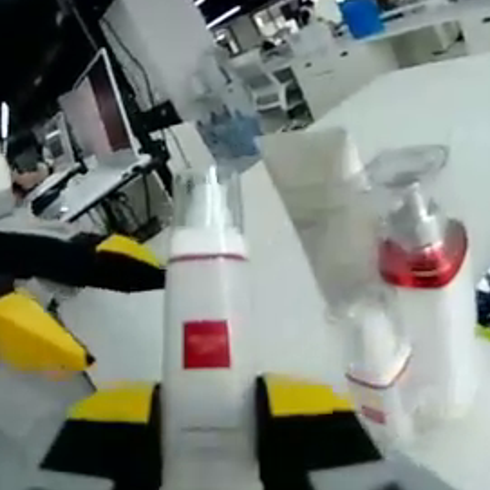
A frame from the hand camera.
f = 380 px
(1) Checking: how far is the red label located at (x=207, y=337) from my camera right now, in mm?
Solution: 109
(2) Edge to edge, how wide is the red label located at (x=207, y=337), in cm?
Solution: 1.3
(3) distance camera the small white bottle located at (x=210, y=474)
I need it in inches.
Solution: 3.6
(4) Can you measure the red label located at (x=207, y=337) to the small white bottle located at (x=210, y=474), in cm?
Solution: 4.3
